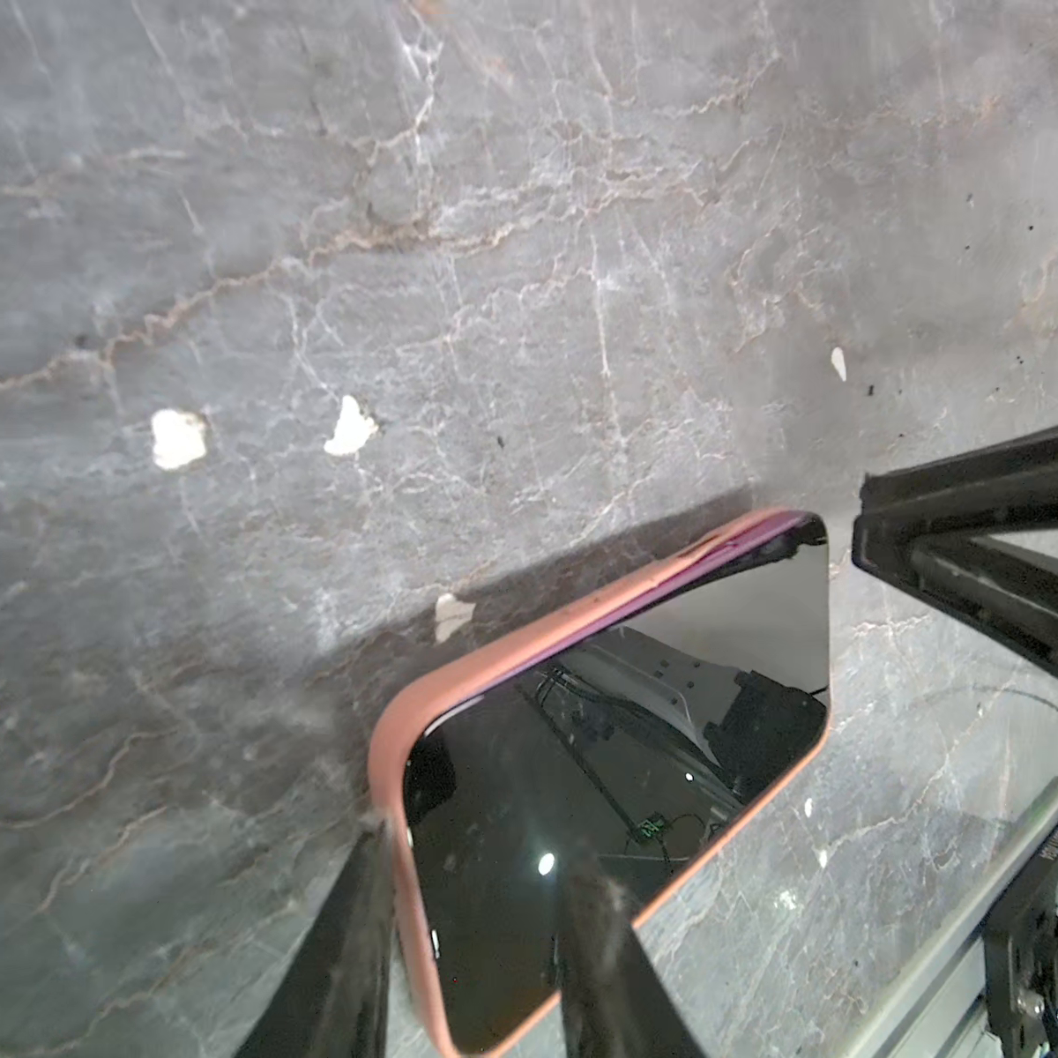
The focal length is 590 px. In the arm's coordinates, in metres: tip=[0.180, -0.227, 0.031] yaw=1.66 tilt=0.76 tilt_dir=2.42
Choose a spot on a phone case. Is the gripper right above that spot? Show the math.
Phone case: pixel (386, 778)
Where the gripper would land: (428, 831)
Offset right in the picture ≈ -0.007 m
Offset up in the picture ≈ 0.010 m
Picture right, in the arm's axes = (cos(yaw), sin(yaw)) = (cos(1.66), sin(1.66)) = (-0.089, 0.996)
Picture up, in the arm's axes = (-sin(yaw), cos(yaw)) = (-0.996, -0.089)
Move = offset right × picture right + offset up × picture up = -0.007 × (-0.089, 0.996) + 0.010 × (-0.996, -0.089) = (-0.009, -0.008) m
Target = tip + move = (0.180, -0.227) + (-0.009, -0.008) = (0.171, -0.235) m
Length of the move = √((-0.009)² + (-0.008)²) = 0.012 m
Lined up (within 0.02 m)? 0.012 < 0.02, so yes
